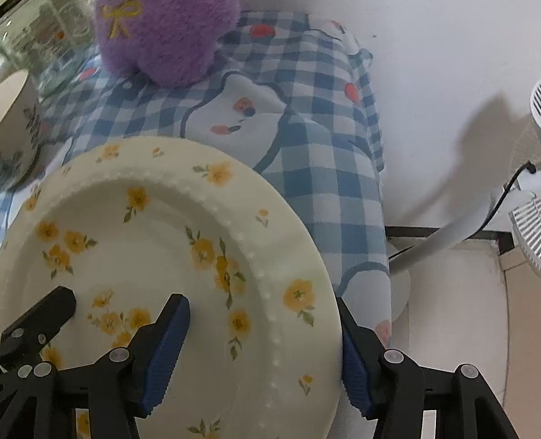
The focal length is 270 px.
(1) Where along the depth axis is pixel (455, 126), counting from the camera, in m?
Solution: 0.367 m
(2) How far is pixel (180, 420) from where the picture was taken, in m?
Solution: 0.096 m
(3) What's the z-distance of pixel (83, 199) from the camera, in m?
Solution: 0.122 m
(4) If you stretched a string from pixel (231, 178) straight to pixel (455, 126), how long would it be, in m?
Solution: 0.438 m
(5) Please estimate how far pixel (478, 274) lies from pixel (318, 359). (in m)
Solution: 1.080 m
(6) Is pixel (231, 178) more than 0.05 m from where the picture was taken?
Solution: yes
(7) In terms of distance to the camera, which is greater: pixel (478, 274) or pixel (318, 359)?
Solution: pixel (478, 274)
